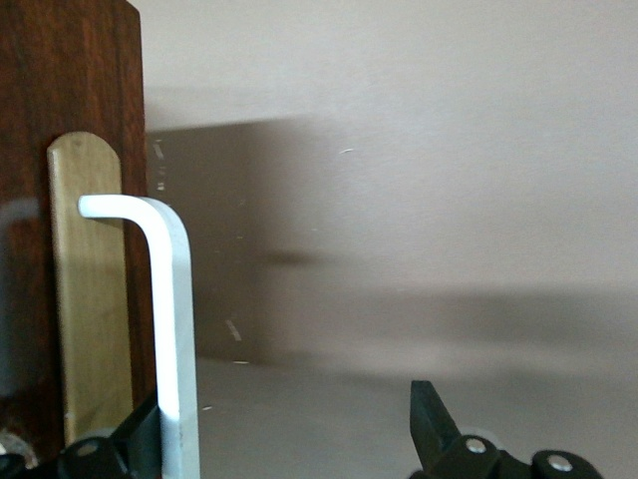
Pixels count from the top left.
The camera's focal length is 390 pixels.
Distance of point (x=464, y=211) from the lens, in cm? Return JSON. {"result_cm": 23.7}
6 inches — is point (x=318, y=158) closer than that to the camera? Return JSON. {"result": false}
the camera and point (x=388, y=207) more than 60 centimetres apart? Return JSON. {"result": false}
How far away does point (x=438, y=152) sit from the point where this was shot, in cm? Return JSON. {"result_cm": 23.8}
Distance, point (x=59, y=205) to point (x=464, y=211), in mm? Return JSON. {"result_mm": 207}
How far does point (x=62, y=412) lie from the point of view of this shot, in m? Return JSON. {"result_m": 0.132}
